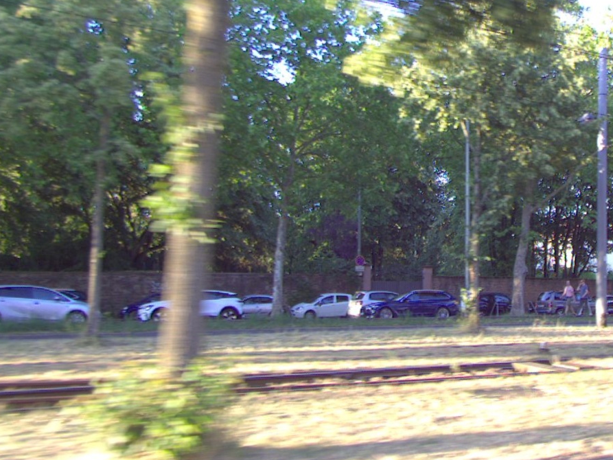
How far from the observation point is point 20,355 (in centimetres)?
1214

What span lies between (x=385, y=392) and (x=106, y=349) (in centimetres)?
689

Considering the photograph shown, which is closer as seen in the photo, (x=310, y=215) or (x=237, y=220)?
(x=237, y=220)

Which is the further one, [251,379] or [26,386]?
[251,379]

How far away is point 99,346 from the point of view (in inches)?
557

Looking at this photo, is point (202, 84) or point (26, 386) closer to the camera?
point (202, 84)

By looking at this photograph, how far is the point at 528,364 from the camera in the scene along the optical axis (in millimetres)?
10861

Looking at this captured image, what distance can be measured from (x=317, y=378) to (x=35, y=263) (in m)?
38.6

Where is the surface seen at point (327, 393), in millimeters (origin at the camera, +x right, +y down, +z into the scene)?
(253, 1849, 7980)

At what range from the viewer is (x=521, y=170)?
18.9 m

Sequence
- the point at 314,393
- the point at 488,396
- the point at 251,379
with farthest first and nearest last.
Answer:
the point at 251,379 > the point at 314,393 > the point at 488,396

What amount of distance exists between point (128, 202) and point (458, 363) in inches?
1512

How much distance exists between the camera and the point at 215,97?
5301 mm

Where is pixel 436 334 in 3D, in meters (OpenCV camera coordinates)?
(3.22, 2.47, 16.45)

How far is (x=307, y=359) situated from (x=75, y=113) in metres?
18.5

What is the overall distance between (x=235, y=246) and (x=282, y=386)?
116 feet

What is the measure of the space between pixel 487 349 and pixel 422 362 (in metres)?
2.23

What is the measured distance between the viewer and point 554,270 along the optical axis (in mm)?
52926

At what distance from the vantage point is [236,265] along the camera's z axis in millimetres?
48173

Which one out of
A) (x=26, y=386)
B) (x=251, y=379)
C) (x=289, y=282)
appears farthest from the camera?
(x=289, y=282)

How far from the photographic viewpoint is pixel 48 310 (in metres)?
27.6

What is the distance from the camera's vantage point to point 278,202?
3068 centimetres

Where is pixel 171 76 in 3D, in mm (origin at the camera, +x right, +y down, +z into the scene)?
(-863, -976, 4857)
